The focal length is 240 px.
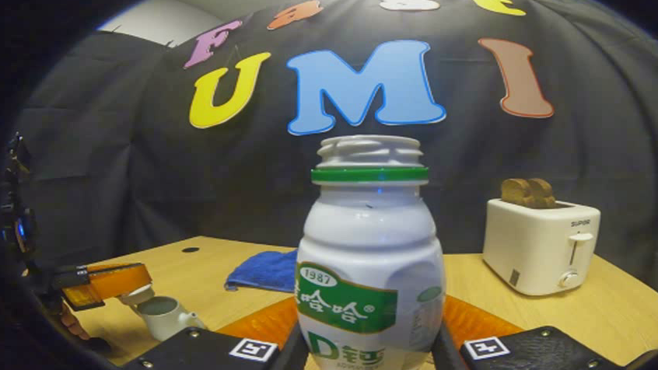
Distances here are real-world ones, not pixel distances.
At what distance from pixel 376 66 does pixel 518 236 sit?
48.9cm

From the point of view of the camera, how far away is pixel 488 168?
0.416m

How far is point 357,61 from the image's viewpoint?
1.597 ft

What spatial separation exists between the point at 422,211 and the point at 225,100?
733mm

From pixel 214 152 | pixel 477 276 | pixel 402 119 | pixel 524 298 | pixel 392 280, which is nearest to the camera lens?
pixel 392 280

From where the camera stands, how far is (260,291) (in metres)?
0.345

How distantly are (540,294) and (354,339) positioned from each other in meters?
0.338

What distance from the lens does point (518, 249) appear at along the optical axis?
247 mm

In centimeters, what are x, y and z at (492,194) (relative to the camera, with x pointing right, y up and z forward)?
(34.7, -1.1, 41.3)

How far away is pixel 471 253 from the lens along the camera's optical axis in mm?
438

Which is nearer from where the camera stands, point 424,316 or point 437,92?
point 424,316

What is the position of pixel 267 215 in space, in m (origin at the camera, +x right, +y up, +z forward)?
(-0.167, -0.089, 0.614)

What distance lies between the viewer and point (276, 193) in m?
0.593

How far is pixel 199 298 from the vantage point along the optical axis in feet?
1.017

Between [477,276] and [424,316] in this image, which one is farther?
[477,276]

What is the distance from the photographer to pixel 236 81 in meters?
0.612

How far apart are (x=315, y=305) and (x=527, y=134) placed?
1.868 ft

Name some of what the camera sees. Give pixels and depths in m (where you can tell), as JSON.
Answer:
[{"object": "toaster", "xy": [540, 244], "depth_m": 0.199}, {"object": "lid", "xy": [133, 295]}, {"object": "open white teapot", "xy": [166, 315]}, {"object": "white water bottle", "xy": [369, 267]}]
